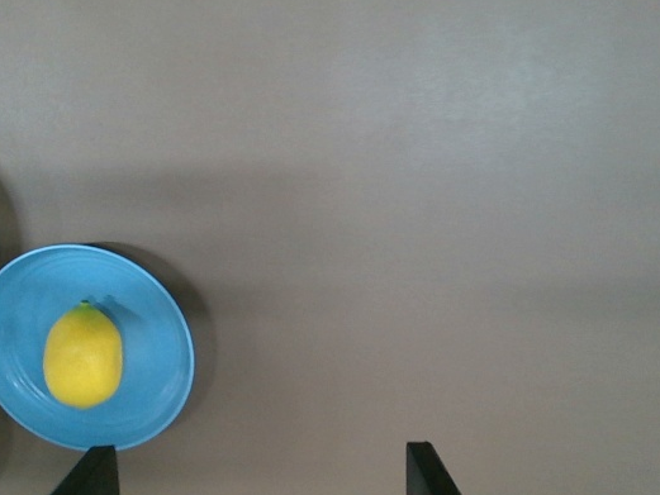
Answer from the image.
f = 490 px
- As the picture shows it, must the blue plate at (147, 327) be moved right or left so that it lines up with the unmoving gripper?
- Right
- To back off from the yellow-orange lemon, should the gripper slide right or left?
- Right
